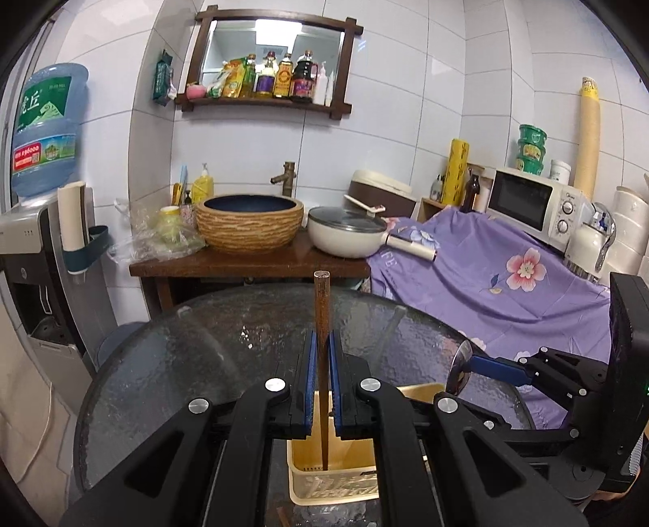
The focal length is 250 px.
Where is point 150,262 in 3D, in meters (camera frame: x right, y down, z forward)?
(-0.545, -0.031, 0.643)

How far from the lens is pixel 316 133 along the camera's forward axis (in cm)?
99.5

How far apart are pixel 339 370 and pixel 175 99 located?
3.840ft

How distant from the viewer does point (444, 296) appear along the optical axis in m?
0.77

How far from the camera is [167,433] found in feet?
0.16

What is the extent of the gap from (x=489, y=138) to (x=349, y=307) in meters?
1.15

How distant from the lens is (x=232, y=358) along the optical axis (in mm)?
392

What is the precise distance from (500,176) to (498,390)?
0.93 meters

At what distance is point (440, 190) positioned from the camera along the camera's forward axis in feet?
3.87

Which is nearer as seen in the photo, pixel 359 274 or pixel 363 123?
pixel 359 274

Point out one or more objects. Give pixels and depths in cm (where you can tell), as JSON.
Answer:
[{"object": "upright brown chopstick", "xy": [323, 324]}, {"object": "yellow utensil basket", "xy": [333, 480], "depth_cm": 13.2}, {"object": "microwave", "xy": [527, 203], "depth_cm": 72.0}]

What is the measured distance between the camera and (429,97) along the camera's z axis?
100.0 cm

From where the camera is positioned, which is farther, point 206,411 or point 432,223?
point 432,223

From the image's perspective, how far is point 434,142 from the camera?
1129 millimetres

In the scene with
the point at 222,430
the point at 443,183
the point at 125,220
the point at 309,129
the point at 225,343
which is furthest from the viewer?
the point at 443,183

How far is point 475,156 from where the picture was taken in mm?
1045

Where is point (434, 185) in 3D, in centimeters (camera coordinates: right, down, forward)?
(61.0, -48.2, 122.6)

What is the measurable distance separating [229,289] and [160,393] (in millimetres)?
332
